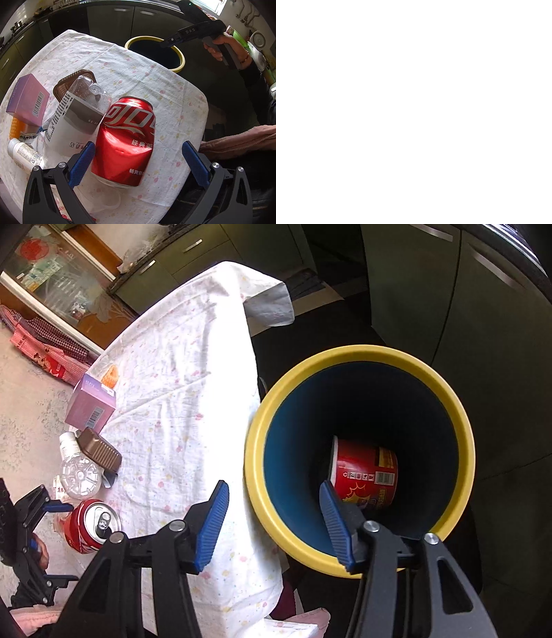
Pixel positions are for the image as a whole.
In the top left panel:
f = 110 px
is the dented red can located at (126,141) thinner than 3 cm across
Write 1 for yes and 0 for no.
0

Between the counter located at (172,96) and the dented red can located at (126,141), which is nearer the lens? Answer in a sentence.
The dented red can is closer to the camera.

